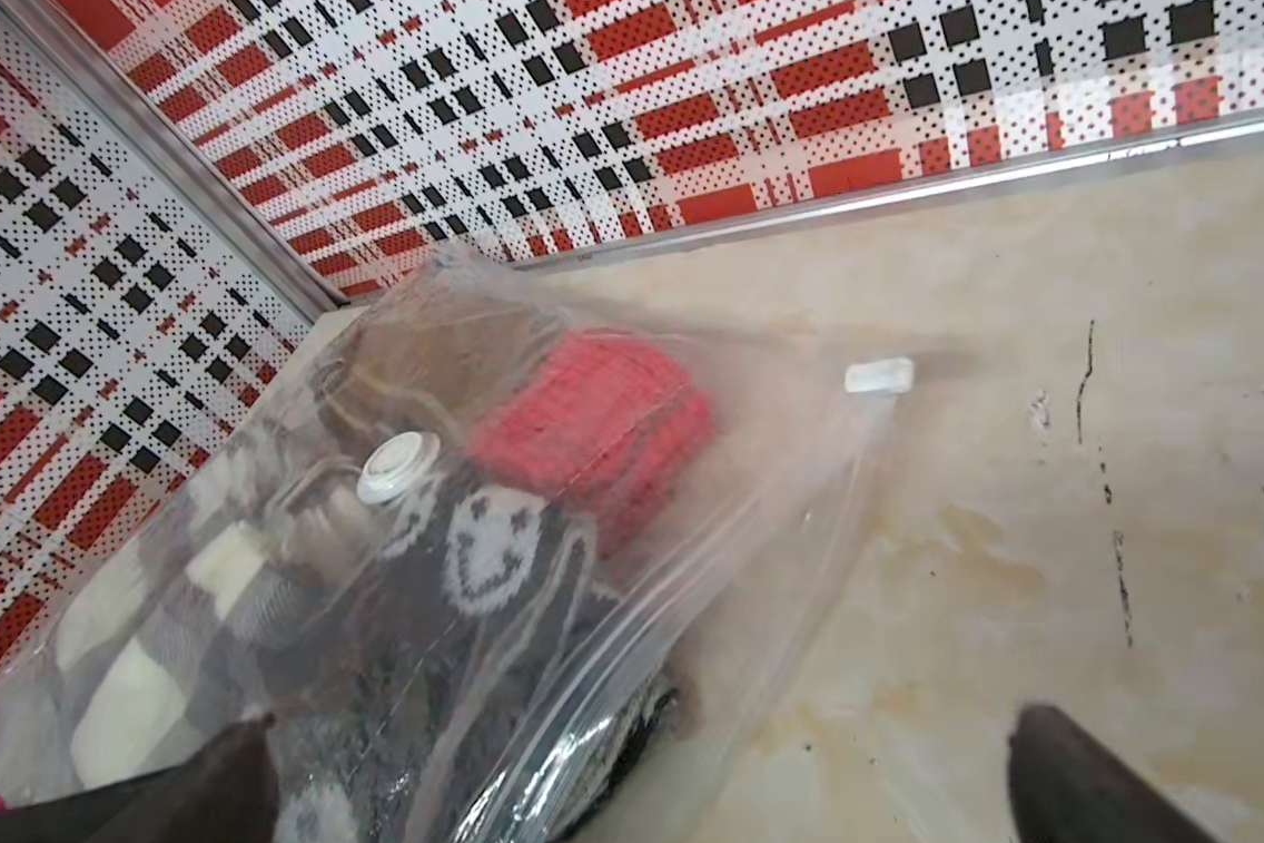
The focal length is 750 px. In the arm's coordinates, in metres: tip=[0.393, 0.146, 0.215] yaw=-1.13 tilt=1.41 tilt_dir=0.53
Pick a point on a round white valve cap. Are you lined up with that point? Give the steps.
Round white valve cap: pixel (407, 454)
Where the gripper would land if lowered vertically: below the image
Offset right in the image: about -0.233 m
Offset up in the image: about 0.293 m
Image right, in the arm's axes = (cos(yaw), sin(yaw)) = (cos(-1.13), sin(-1.13)) = (0.427, -0.904)
Image up, in the arm's axes = (-sin(yaw), cos(yaw)) = (0.904, 0.427)
Move = offset right * image right + offset up * image up = -0.233 * (0.427, -0.904) + 0.293 * (0.904, 0.427) = (0.165, 0.336) m
Goal = tip + move = (0.393, 0.146) + (0.165, 0.336) = (0.558, 0.482) m
Length of the move = sqrt(0.165^2 + 0.336^2) = 0.374 m
Lined up (within 0.02 m)? 0.374 >= 0.02, so no
